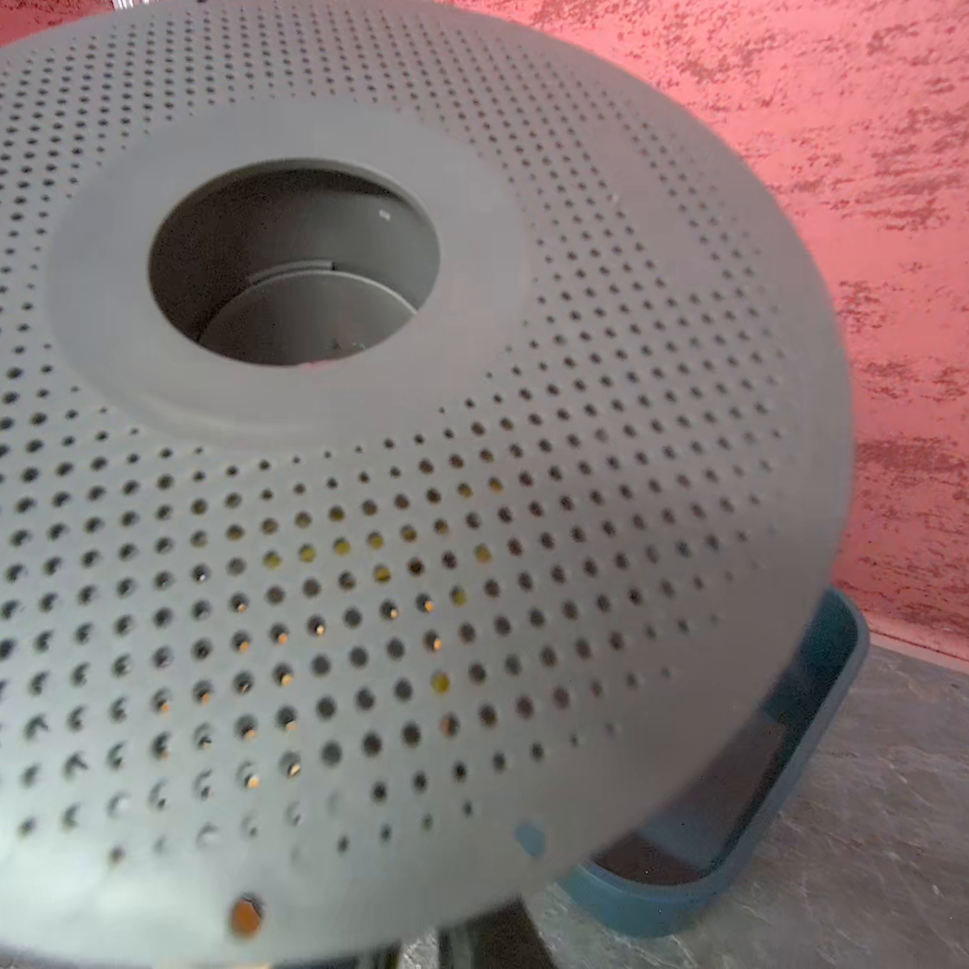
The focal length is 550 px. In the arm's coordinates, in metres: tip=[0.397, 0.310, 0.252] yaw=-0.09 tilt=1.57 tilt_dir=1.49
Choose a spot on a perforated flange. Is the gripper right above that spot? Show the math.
Perforated flange: at (160, 674)
Where the gripper would land: (400, 782)
Offset right in the image ≈ -0.022 m
Offset up in the image ≈ -0.013 m, ignoring height (the point only appears above the landing spot because of the viewpoint)
Image right, in the arm's axes = (cos(yaw), sin(yaw)) = (cos(-0.09), sin(-0.09)) = (0.996, -0.090)
Image up, in the arm's axes = (-sin(yaw), cos(yaw)) = (0.090, 0.996)
Move = offset right · image right + offset up · image up = -0.022 · (0.996, -0.090) + (-0.013) · (0.090, 0.996) = (-0.023, -0.011) m
Goal = tip + move = (0.397, 0.310) + (-0.023, -0.011) = (0.374, 0.299) m
Distance to move = √((-0.023)² + (-0.011)²) = 0.025 m
Lined up (within 0.02 m)? 0.025 ≥ 0.02, so no
